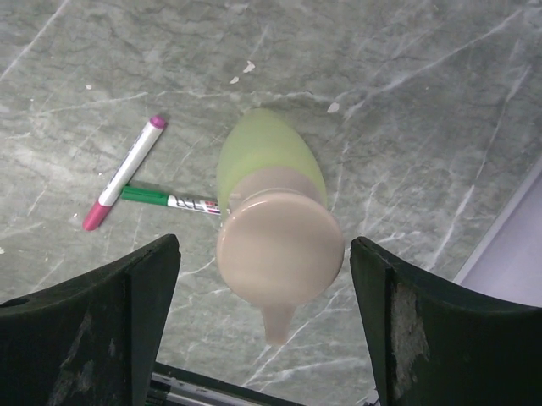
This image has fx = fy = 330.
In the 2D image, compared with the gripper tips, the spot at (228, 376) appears lower.
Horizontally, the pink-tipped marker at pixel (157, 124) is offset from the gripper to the left.
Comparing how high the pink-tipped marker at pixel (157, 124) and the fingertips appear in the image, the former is higher.
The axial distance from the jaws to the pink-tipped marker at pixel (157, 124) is 139 millimetres.
